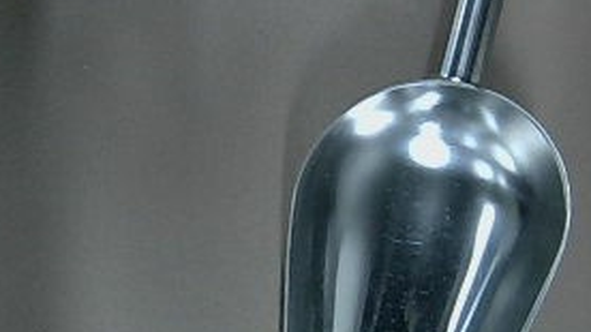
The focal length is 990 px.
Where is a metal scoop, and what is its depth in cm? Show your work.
Location: (431, 204)
Edges: (361, 102), (568, 191)
Size in the image = sqrt((568 - 361)^2 + (191 - 102)^2) = 225 px
Physical size: about 7.9 cm
Depth = focal length * physical size / size in the image = 990 * 7.9 / 225 = 34.8 cm
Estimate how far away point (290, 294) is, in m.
0.372
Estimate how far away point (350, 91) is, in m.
0.390
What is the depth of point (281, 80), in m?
0.390
